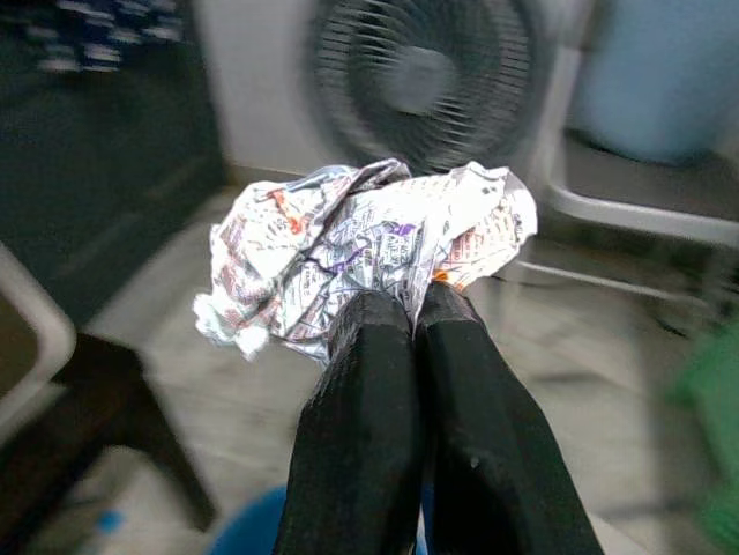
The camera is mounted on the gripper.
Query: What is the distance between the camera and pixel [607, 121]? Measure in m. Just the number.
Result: 0.955
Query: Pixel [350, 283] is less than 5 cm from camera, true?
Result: Nope.
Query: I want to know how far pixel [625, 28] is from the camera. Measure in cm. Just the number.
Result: 89.5
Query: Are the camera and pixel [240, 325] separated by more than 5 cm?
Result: Yep.
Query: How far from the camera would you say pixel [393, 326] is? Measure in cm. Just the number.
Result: 7.3
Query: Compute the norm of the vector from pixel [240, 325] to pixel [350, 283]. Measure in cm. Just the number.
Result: 3.3
